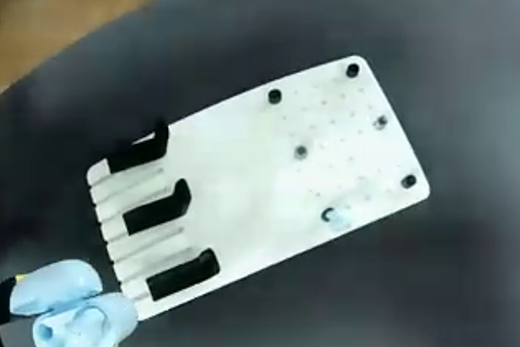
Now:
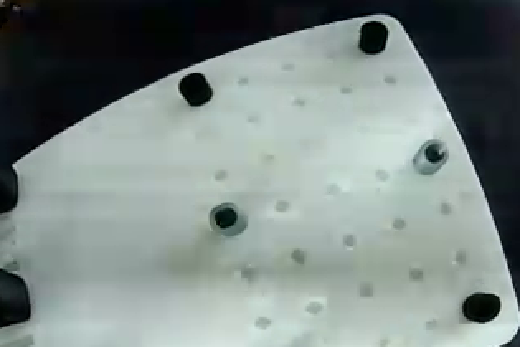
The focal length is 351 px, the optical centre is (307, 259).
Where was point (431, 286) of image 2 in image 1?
[387, 175]
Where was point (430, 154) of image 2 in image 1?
[380, 121]
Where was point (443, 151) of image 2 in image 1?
[385, 120]
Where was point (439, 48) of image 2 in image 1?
[383, 71]
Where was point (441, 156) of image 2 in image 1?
[384, 122]
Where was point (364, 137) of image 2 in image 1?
[352, 117]
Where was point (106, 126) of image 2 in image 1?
[224, 113]
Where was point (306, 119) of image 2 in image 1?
[327, 110]
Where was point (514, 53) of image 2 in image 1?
[422, 68]
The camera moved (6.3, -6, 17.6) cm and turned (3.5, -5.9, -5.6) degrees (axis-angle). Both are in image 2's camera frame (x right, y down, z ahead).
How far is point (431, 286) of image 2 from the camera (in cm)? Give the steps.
Same point in image 1: (387, 175)
Lens distortion: too large to triangulate
Depth by eye ≈ 12.7 cm
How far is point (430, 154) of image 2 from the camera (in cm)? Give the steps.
Same point in image 1: (380, 121)
Lens distortion: too large to triangulate
Depth by eye ≈ 12.1 cm
